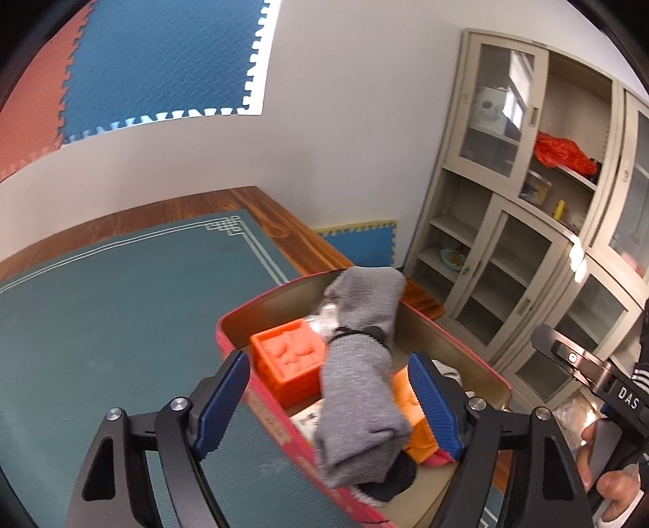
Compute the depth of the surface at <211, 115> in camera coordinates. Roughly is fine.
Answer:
495 mm.
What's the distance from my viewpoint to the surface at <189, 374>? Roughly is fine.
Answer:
210 mm.
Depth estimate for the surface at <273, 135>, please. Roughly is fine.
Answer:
629 mm.
